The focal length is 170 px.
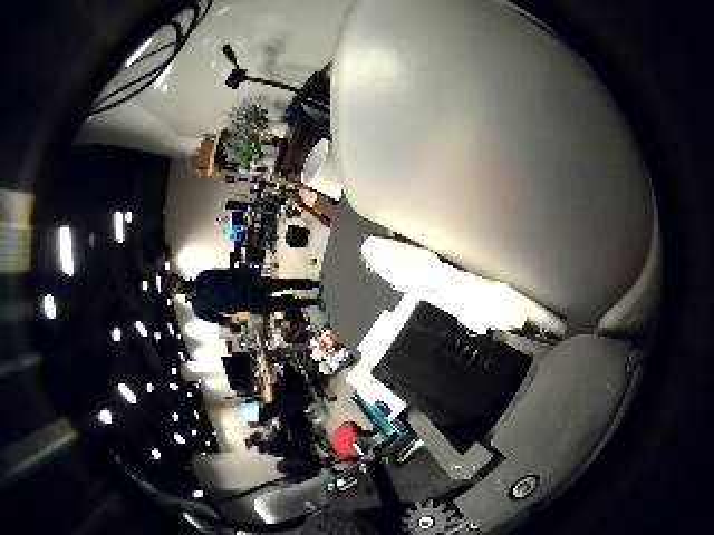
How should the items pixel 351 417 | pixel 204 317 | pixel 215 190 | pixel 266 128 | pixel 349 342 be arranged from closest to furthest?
pixel 349 342 < pixel 266 128 < pixel 204 317 < pixel 351 417 < pixel 215 190

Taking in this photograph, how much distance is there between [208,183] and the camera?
3556mm

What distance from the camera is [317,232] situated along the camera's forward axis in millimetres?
2479

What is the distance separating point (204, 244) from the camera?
13.151 feet

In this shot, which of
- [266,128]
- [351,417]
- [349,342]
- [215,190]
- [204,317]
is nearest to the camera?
[349,342]

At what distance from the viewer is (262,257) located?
4833mm

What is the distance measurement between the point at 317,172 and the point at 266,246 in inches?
189.74

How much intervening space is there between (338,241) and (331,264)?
7.3 centimetres

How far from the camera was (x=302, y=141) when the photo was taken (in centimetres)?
93.1

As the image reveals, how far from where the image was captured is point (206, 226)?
3.918m

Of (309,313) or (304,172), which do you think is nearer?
(304,172)

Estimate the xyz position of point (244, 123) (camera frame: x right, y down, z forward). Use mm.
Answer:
(-661, -819, 688)

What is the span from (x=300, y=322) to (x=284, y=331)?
0.647 metres

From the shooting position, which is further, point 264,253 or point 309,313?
point 264,253

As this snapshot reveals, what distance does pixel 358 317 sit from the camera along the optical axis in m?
0.419

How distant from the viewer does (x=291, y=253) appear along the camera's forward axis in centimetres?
331.1

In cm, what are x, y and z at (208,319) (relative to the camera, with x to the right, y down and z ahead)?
(-160.4, 60.0, 141.5)

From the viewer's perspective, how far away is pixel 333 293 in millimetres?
506

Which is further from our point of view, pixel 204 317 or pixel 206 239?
pixel 206 239

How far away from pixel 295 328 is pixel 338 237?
265.1 centimetres

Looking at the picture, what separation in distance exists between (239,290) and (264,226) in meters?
3.864

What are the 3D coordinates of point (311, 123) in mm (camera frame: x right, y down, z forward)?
(-278, -840, 820)

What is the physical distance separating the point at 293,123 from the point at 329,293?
3.421 feet
